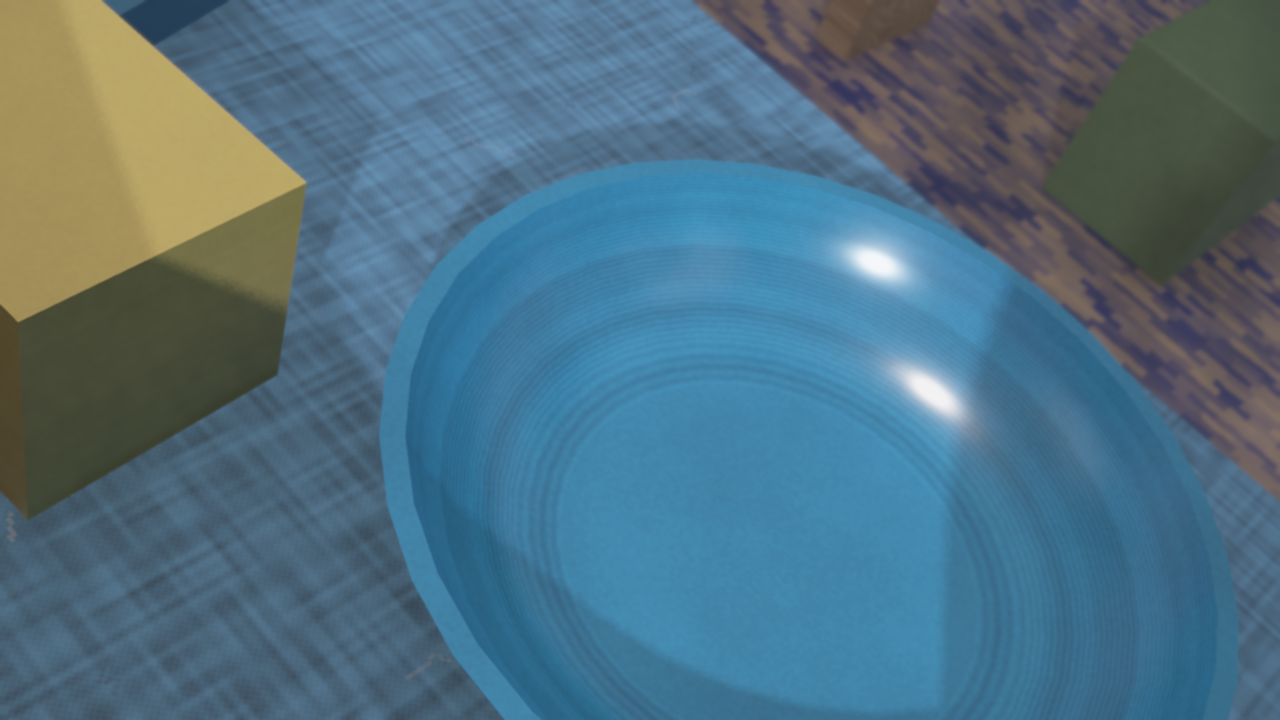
What depth does the camera see the bowl at (787, 469) at in centimeters?
I'd say 21.0 centimetres.

Which is nearer in depth, the spot at (859, 392) or the spot at (87, 233)?
The spot at (87, 233) is closer.

Depth estimate for the spot at (605, 299), please. Use centimeters.
Approximately 21.2 centimetres.

